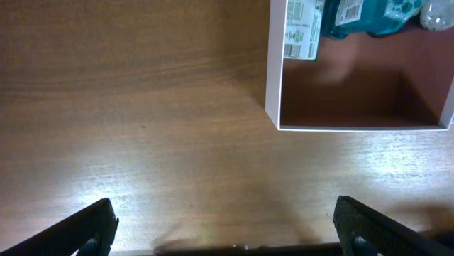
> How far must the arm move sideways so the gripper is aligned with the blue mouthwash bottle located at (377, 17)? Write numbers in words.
Twelve centimetres right.
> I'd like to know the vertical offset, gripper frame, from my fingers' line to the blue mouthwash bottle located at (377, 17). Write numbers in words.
Seven centimetres up.
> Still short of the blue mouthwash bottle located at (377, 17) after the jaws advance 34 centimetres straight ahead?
No.
